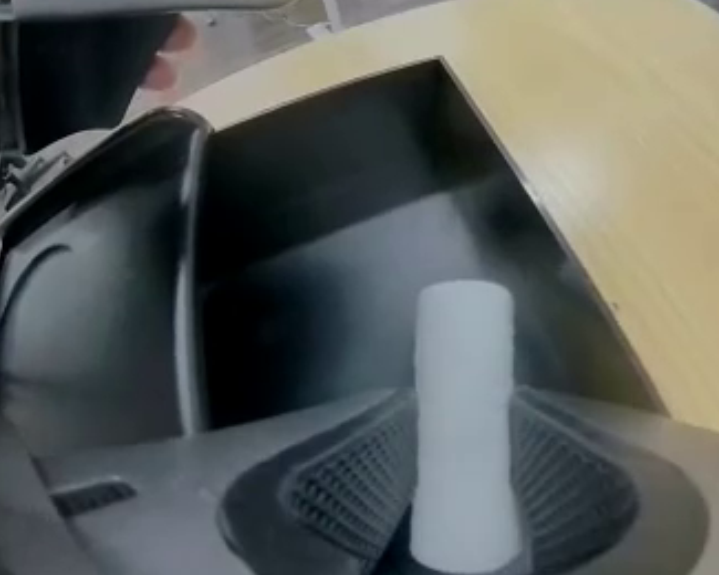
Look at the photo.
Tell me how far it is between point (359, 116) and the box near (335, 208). My estimate is 5.6 cm.
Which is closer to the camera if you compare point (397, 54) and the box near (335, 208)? Looks like the box near (335, 208).
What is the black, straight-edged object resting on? A light wooden table
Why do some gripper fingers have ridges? Ridges can help the fingers flex around an object and hold it without slipping.
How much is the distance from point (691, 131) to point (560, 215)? Best guess: 11.9 cm.
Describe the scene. A gripper with dark ribbed fingers is in the foreground, with a white cylindrical object between them. Beyond it, a large black object with straight edges sits on a pale tabletop. Part of someone's hand shows near the top left.
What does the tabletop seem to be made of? It seems to be made of light-coloured wood or a wood-look laminate.
